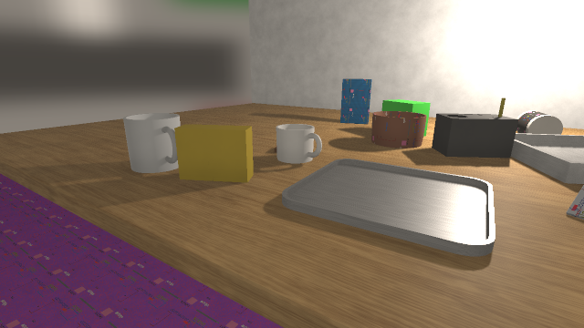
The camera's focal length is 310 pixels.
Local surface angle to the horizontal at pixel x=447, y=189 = 0 degrees
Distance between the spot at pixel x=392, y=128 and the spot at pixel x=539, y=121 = 15 in
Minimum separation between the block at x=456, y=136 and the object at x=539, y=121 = 6 in
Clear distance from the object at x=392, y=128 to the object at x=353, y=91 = 8 in
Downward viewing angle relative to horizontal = 17 degrees
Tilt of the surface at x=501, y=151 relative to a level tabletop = 90 degrees
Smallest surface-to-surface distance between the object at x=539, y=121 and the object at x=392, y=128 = 10 in
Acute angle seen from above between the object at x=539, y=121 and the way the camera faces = 19 degrees
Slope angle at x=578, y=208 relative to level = 39 degrees
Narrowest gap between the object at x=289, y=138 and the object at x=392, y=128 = 8 in
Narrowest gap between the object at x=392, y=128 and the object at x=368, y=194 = 7 in
